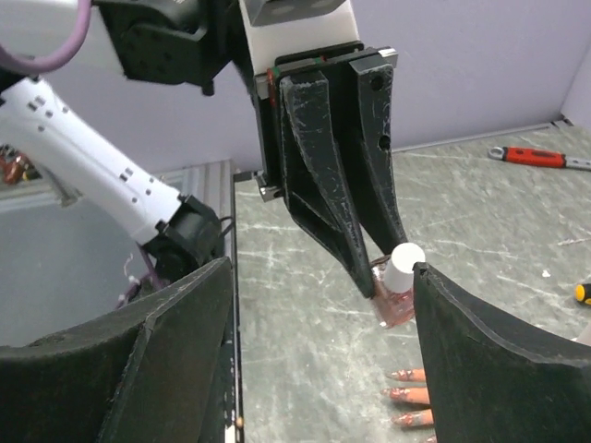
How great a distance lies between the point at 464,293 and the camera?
10.6 centimetres

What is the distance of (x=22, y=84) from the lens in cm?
41.7

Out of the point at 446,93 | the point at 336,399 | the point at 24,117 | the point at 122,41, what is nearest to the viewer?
the point at 122,41

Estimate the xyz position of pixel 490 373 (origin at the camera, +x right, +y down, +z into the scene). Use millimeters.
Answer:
(35, 27, 68)

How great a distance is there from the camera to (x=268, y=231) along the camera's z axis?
668 millimetres

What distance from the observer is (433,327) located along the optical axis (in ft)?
0.362

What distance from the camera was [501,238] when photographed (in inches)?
23.12

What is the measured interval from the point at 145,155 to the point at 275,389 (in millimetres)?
517

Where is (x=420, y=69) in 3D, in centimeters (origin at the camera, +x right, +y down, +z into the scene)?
(23.2, -28.1, 71.8)

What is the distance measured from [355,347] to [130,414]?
45.2 centimetres

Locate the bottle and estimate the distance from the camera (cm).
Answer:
(394,293), 20.8 cm

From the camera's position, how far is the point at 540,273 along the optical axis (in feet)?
1.756

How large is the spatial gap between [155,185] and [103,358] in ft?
1.424

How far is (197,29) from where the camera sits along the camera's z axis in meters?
0.274

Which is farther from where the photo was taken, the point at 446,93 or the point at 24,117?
the point at 446,93

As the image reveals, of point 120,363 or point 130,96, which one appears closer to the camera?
point 120,363

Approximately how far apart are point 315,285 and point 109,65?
37.8 cm

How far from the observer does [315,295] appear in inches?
22.27
